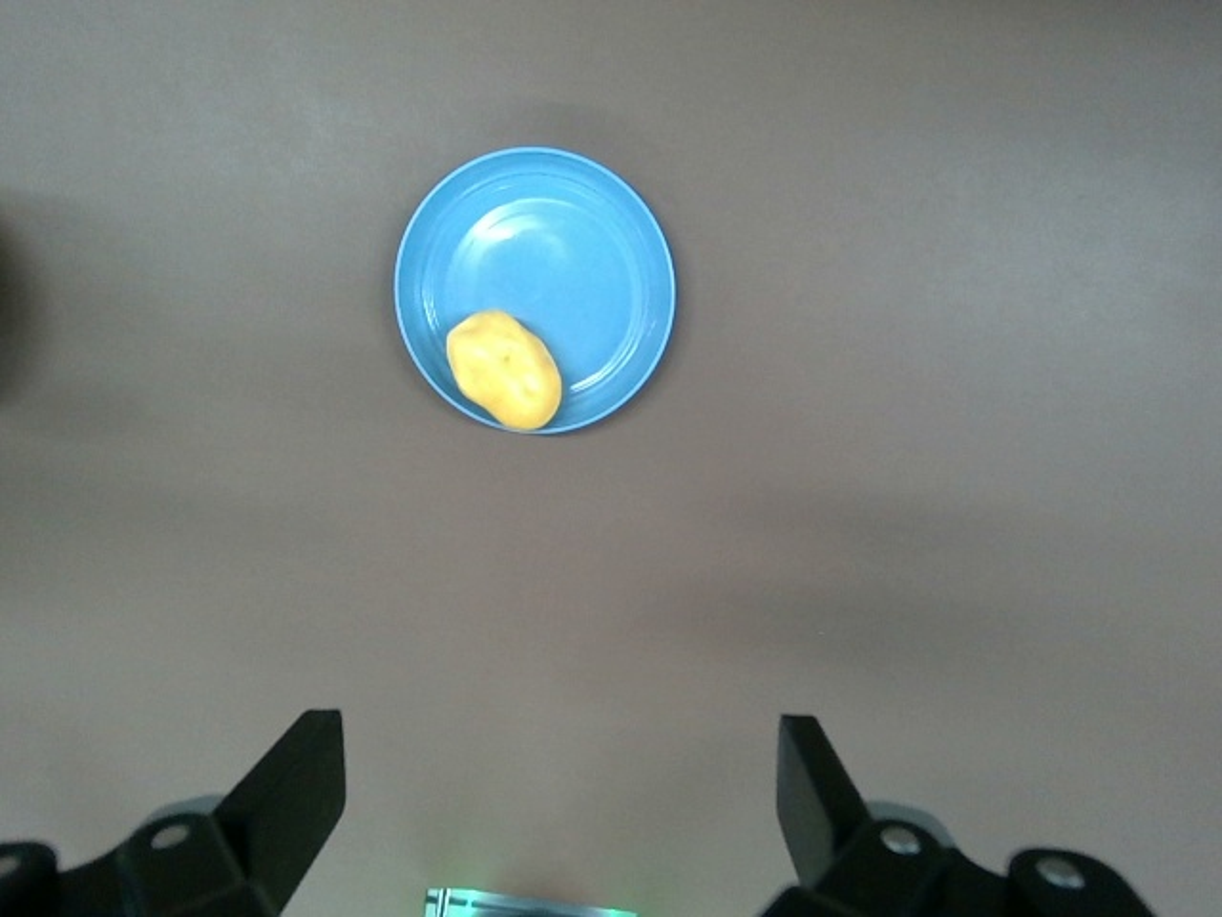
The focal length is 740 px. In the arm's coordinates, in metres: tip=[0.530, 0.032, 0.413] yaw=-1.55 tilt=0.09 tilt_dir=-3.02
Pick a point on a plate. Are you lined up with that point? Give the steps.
Plate: pixel (590, 228)
Going straight down, the gripper lands at: (591, 429)
Gap right in the picture ≈ 0.002 m
Gap up in the picture ≈ 0.148 m
Picture right, in the arm's axes = (cos(yaw), sin(yaw)) = (cos(-1.55), sin(-1.55)) = (0.021, -1.000)
Picture up, in the arm's axes = (-sin(yaw), cos(yaw)) = (1.000, 0.021)
Move = gap right × picture right + gap up × picture up = 0.002 × (0.021, -1.000) + 0.148 × (1.000, 0.021) = (0.148, 0.001) m
New position = tip + move = (0.530, 0.032) + (0.148, 0.001) = (0.678, 0.033) m
Distance to move = √(0.148² + 0.001²) = 0.148 m
Lined up (within 0.02 m)? 0.148 ≥ 0.02, so no
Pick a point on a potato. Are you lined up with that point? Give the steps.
Potato: pixel (503, 369)
Going straight down, the gripper lands at: (591, 429)
Gap right in the picture ≈ -0.059 m
Gap up in the picture ≈ 0.051 m
Picture right, in the arm's axes = (cos(yaw), sin(yaw)) = (cos(-1.55), sin(-1.55)) = (0.021, -1.000)
Picture up, in the arm's axes = (-sin(yaw), cos(yaw)) = (1.000, 0.021)
Move = gap right × picture right + gap up × picture up = -0.059 × (0.021, -1.000) + 0.051 × (1.000, 0.021) = (0.050, 0.060) m
New position = tip + move = (0.530, 0.032) + (0.050, 0.060) = (0.580, 0.092) m
Distance to move = √(0.050² + 0.060²) = 0.078 m
Lined up (within 0.02 m)? 0.078 ≥ 0.02, so no
